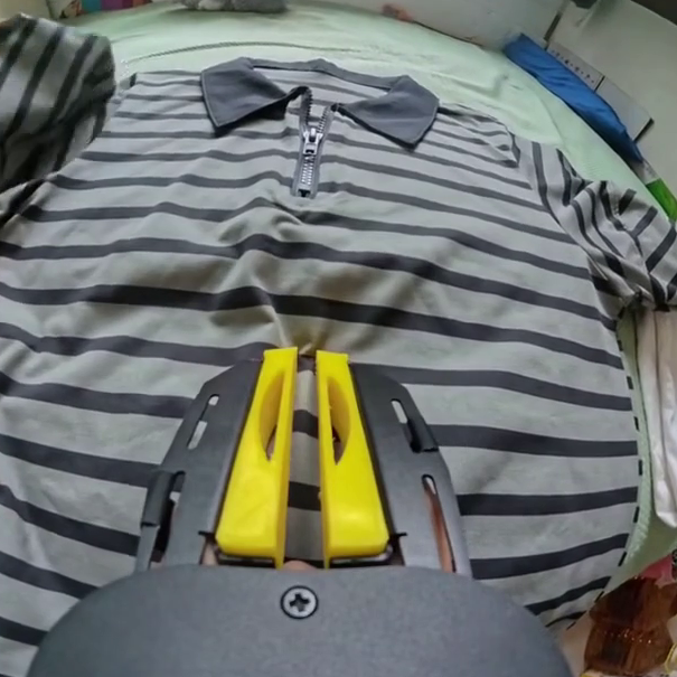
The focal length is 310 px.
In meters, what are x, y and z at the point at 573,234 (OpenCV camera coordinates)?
(0.210, -0.096, 0.229)

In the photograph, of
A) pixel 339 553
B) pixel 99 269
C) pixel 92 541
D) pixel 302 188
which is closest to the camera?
pixel 339 553

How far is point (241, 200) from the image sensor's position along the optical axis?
196 millimetres

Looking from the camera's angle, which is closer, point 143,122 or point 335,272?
point 335,272

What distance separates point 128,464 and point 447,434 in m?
0.161

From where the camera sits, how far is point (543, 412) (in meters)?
0.159

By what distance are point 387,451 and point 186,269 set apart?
15.5 centimetres

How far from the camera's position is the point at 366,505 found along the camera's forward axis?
0.065 m

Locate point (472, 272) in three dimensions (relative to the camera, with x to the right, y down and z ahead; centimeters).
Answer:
(9.0, -4.5, 19.8)

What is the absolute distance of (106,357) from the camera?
0.142 m

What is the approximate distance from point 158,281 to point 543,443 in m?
0.242

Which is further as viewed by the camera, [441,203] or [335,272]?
[441,203]

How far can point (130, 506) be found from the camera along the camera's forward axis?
0.115 m

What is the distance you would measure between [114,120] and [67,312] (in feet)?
0.733

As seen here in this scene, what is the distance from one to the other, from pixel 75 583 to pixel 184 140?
0.320 m

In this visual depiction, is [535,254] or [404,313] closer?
[404,313]

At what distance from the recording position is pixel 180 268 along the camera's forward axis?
6.66 inches

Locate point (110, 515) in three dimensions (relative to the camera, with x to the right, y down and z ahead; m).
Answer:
(-0.111, 0.085, 0.110)

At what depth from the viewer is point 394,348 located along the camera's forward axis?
168mm

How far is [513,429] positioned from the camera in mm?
149

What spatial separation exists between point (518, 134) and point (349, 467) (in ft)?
1.610

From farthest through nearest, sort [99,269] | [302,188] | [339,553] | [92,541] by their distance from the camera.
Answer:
[302,188] > [99,269] > [92,541] > [339,553]

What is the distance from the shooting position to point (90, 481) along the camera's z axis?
114 millimetres
